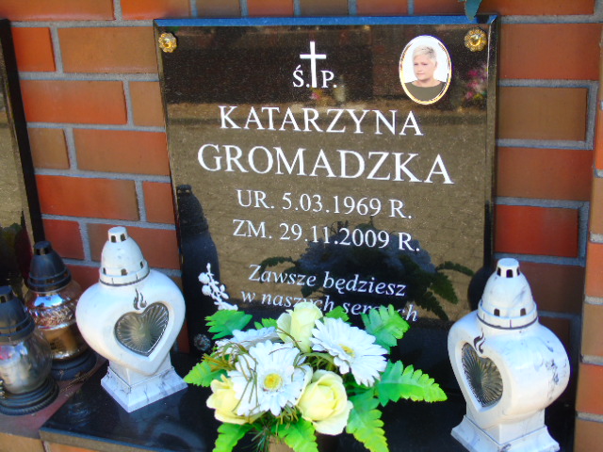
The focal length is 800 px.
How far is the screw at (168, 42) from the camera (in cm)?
110.1
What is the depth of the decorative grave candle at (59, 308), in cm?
128.6
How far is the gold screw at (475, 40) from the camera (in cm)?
95.6
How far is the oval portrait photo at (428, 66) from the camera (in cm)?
99.1
